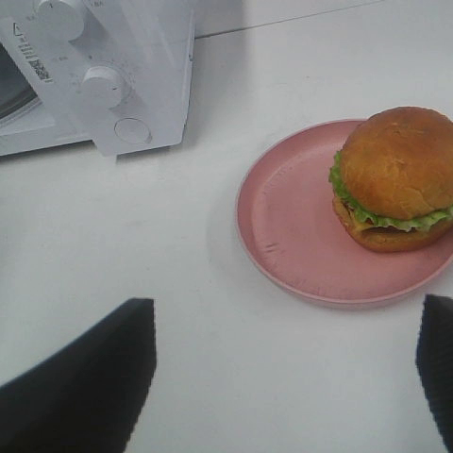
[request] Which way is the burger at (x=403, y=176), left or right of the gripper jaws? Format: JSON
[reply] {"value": "right"}
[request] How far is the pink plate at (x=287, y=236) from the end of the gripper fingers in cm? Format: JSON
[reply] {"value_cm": 31.0}
